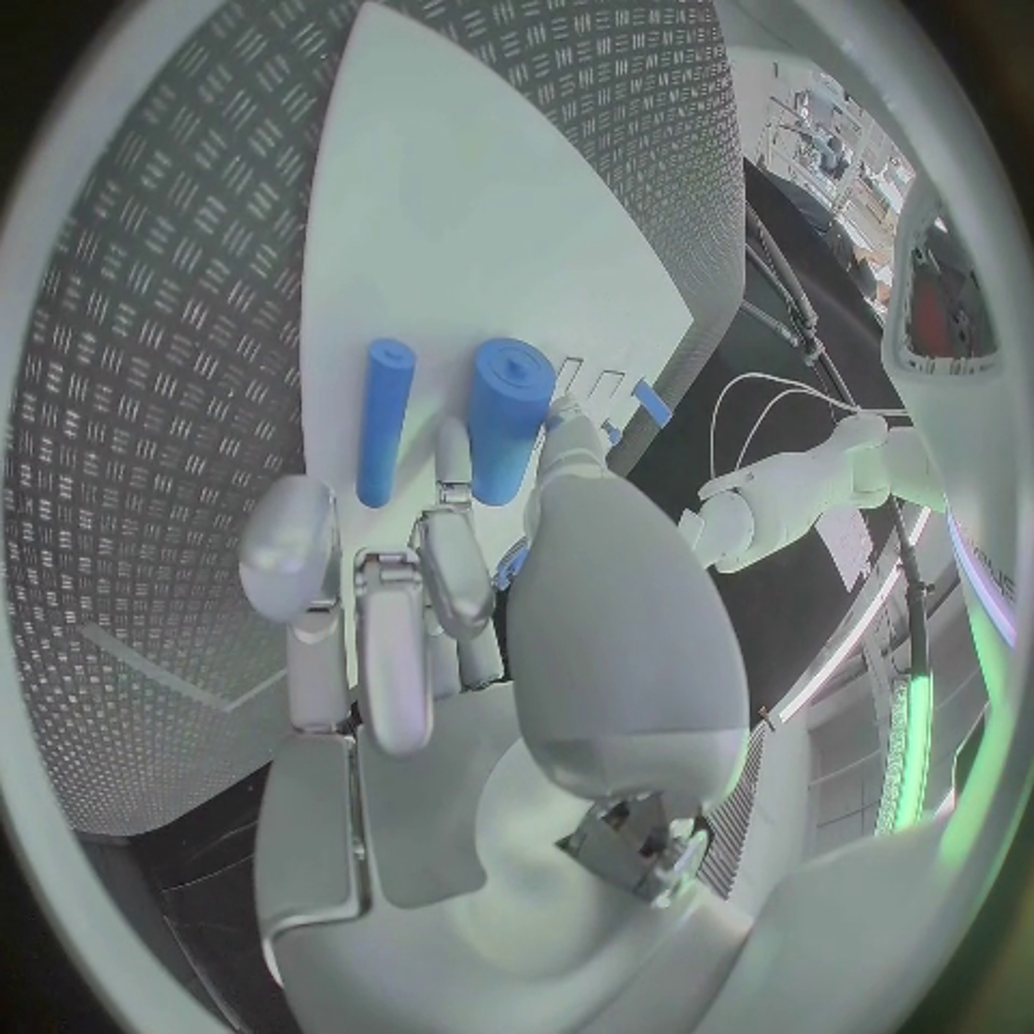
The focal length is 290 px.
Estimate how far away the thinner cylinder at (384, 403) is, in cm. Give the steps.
Actual size ≈ 4.9 cm
Edge pixels: (367, 504), (395, 340)
Size in the image = sqrt((395 - 367)^2 + (504 - 340)^2) = 166 px
Depth = focal length * actual size / size in the image = 290 * 4.9 / 166 = 8.6 cm
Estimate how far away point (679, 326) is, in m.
0.27
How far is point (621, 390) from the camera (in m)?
0.25
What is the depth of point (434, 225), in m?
0.07
